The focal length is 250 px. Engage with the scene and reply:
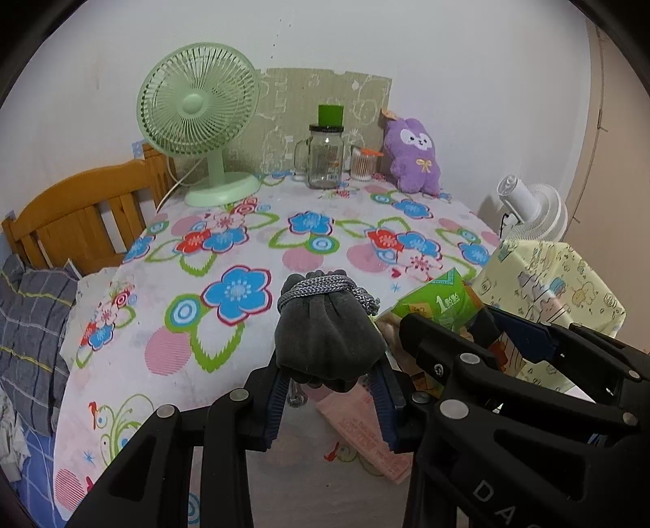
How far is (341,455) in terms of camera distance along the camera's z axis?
156 millimetres

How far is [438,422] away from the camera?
44 mm

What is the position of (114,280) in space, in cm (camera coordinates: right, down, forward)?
(-32.1, -0.6, 27.4)

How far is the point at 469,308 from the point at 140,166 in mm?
716

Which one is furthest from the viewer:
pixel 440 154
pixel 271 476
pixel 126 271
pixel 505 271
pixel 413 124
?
pixel 440 154

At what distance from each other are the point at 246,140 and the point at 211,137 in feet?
0.742

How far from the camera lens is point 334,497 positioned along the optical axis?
13.0 centimetres

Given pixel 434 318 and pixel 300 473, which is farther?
pixel 300 473

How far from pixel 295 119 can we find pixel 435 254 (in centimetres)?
46.7

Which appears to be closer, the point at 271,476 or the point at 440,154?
the point at 271,476

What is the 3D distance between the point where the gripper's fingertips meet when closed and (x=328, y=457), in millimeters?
97

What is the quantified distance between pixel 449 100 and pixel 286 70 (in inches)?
18.11

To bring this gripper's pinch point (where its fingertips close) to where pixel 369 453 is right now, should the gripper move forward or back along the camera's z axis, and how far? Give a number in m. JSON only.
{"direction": "forward", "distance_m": 0.020}

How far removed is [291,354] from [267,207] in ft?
1.298

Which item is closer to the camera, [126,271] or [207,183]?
[126,271]

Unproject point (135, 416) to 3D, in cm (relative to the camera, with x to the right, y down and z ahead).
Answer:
(-17.2, 11.9, 15.0)

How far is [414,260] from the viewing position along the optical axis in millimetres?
339

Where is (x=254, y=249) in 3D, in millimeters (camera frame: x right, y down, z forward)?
(-102, -47, 338)

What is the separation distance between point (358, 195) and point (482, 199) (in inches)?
23.30

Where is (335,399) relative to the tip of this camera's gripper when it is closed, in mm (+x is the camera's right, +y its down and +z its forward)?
(7, 58, 56)

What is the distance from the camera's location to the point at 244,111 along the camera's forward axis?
1.088 ft

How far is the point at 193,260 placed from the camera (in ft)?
1.033

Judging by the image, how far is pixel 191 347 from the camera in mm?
215

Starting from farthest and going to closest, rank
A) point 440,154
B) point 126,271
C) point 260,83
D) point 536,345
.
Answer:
point 440,154
point 260,83
point 126,271
point 536,345

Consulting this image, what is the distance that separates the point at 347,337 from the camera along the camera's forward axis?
0.340ft

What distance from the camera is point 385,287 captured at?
0.296m

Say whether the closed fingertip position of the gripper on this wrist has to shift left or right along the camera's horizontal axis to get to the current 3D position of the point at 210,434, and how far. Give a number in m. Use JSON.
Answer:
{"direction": "left", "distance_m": 0.034}
